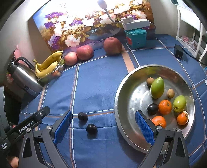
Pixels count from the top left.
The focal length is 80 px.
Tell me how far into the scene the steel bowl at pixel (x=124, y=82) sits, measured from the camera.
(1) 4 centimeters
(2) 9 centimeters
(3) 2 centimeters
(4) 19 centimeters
(4)
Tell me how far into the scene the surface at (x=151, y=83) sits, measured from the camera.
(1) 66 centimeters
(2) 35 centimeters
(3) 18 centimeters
(3)
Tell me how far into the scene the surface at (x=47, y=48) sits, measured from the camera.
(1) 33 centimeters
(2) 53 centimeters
(1)
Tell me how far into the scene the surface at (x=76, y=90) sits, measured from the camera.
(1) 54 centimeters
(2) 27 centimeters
(2)
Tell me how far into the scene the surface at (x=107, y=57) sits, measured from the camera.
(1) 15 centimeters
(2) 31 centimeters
(2)
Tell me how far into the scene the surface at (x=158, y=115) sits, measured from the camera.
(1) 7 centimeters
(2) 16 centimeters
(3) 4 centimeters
(2)
